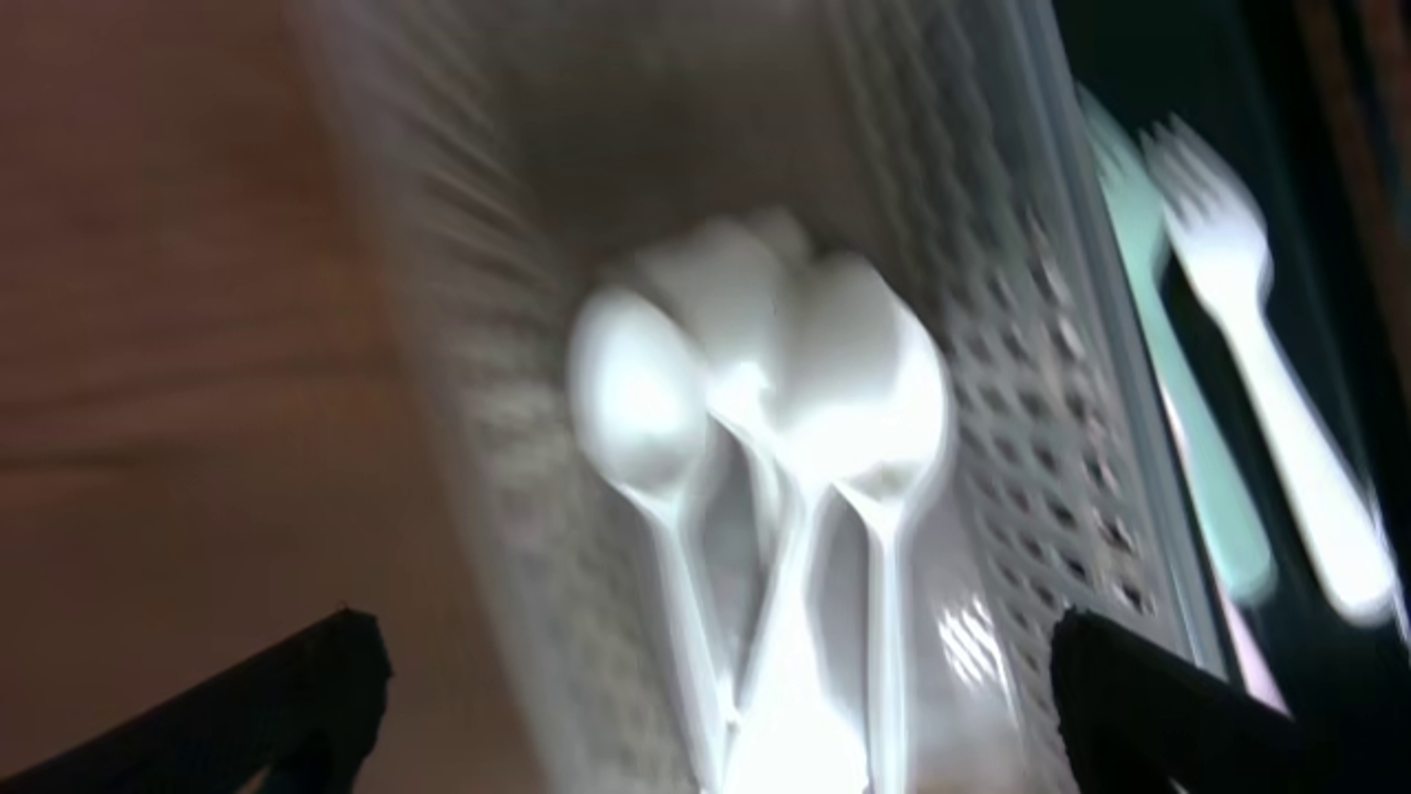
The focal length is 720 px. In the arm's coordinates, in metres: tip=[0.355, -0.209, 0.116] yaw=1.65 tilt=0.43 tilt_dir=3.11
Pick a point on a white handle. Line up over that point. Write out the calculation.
White handle: at (1354, 570)
Where the gripper would land: (686, 496)
Offset right in the picture: about 0.208 m
Offset up in the picture: about -0.021 m
Picture right, in the arm's axes = (cos(yaw), sin(yaw)) = (cos(1.65), sin(1.65)) = (-0.079, 0.997)
Picture up, in the arm's axes = (-sin(yaw), cos(yaw)) = (-0.997, -0.079)
Move = offset right * picture right + offset up * picture up = 0.208 * (-0.079, 0.997) + (-0.021) * (-0.997, -0.079) = (0.005, 0.209) m
New position = tip + move = (0.355, -0.209) + (0.005, 0.209) = (0.360, 0.000) m
Length of the move = sqrt(0.005^2 + 0.209^2) = 0.209 m
Lined up already (within 0.02 m)? 0.209 >= 0.02, so no
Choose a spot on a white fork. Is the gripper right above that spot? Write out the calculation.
White fork: at (1213, 212)
Where the gripper would land: (686, 496)
Offset right in the picture: about 0.154 m
Offset up in the picture: about 0.087 m
Picture right, in the arm's axes = (cos(yaw), sin(yaw)) = (cos(1.65), sin(1.65)) = (-0.079, 0.997)
Picture up, in the arm's axes = (-sin(yaw), cos(yaw)) = (-0.997, -0.079)
Move = offset right * picture right + offset up * picture up = 0.154 * (-0.079, 0.997) + 0.087 * (-0.997, -0.079) = (-0.099, 0.147) m
New position = tip + move = (0.355, -0.209) + (-0.099, 0.147) = (0.256, -0.062) m
Length of the move = sqrt((-0.099)^2 + 0.147^2) = 0.177 m
Lined up (within 0.02 m)? 0.177 >= 0.02, so no
